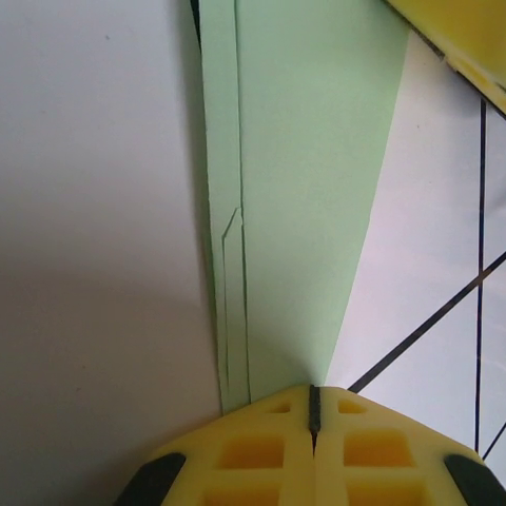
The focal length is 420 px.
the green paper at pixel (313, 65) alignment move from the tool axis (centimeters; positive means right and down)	(0, -7)
